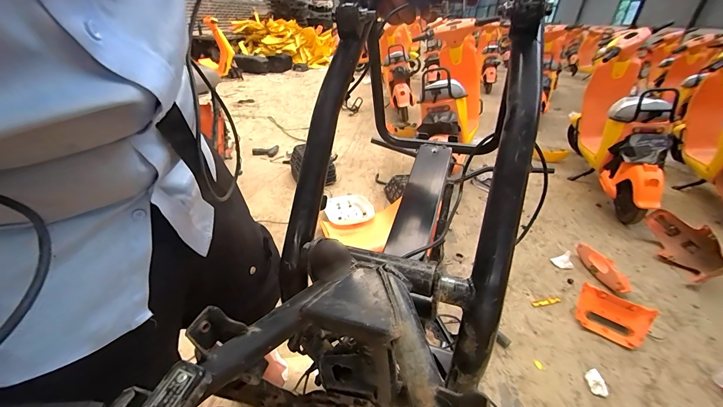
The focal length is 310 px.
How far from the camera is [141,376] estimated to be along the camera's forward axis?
0.402 meters

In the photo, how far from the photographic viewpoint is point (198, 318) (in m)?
0.222

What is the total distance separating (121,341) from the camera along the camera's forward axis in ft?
1.333

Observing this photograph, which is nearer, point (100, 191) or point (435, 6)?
point (100, 191)

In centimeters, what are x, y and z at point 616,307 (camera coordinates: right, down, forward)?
(105.8, 42.9, 128.2)

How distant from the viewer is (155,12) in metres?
0.222

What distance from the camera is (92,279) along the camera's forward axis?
0.290 meters

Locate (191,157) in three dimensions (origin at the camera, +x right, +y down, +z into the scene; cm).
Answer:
(-17.5, -4.7, 31.8)

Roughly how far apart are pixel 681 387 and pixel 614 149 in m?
1.352

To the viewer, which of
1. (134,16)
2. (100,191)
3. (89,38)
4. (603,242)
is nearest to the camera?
(89,38)

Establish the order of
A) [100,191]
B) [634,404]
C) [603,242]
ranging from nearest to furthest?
1. [100,191]
2. [634,404]
3. [603,242]

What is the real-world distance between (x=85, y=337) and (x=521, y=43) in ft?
1.703

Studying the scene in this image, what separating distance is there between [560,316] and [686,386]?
1.325 feet

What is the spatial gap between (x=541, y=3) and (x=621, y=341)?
146.5 cm

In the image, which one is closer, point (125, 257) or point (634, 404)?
point (125, 257)

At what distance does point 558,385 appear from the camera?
1.066 m

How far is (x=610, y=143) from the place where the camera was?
1.984m

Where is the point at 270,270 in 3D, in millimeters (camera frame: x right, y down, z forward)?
(-194, 143, 657)

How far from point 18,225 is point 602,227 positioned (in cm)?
240.2

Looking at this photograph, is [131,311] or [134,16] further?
[131,311]

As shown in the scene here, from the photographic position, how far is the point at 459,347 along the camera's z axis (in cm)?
28.2

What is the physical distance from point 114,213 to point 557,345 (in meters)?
1.443

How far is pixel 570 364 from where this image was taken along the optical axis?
1124 millimetres
